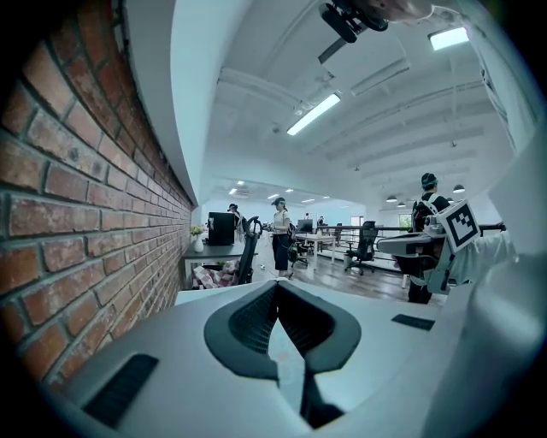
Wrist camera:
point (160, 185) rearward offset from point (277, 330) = 0.24 meters
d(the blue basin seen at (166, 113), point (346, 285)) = No blue basin visible
